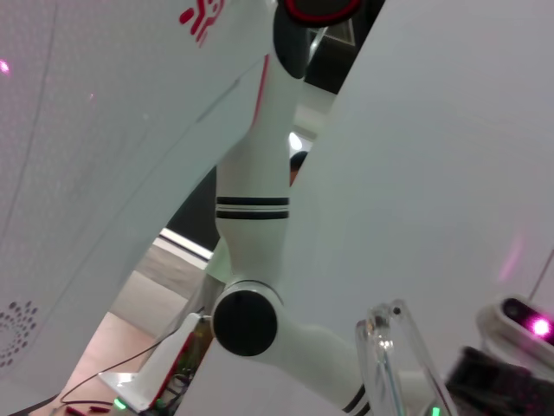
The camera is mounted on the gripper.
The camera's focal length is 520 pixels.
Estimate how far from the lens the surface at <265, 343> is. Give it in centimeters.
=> 46.5 centimeters
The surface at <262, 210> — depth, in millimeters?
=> 478 millimeters
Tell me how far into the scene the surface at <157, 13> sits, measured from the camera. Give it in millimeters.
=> 225 millimeters
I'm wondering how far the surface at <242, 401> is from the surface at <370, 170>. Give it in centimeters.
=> 39.0 centimeters
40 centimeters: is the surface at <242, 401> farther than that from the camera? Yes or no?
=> yes
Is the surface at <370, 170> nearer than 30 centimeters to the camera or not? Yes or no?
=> no
